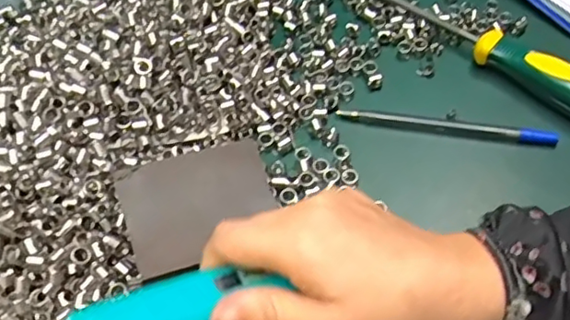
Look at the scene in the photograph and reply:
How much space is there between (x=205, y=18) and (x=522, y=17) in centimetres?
22.4

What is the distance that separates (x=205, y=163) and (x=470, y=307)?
172 millimetres

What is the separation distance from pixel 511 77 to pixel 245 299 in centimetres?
24.7

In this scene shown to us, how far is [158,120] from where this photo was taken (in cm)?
38.4

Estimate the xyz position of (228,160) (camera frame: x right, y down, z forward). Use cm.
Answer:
(-3.2, 0.0, 35.4)

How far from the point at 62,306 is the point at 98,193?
6.6cm

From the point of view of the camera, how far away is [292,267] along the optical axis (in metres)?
0.25

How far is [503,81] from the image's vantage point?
39.7 centimetres

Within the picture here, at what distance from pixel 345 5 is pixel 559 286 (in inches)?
10.96

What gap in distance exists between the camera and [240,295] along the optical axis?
250mm

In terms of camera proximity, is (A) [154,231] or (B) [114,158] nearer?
(A) [154,231]

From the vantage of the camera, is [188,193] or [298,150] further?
[298,150]

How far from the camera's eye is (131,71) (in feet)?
1.27

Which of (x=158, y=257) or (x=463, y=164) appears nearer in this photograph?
(x=158, y=257)

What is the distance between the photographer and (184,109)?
15.31 inches

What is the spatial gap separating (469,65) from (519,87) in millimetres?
41

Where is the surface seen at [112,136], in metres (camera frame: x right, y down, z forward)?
(-0.104, -0.014, 0.380)

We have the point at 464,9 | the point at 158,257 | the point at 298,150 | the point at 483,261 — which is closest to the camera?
the point at 483,261

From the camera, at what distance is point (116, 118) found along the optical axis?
0.38m

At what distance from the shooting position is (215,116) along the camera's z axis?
395mm

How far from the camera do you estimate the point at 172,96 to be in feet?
1.28

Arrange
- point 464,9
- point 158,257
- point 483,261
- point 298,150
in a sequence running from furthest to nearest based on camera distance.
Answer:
point 464,9, point 298,150, point 158,257, point 483,261

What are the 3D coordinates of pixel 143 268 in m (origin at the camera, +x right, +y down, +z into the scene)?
(-0.071, 0.055, 0.309)
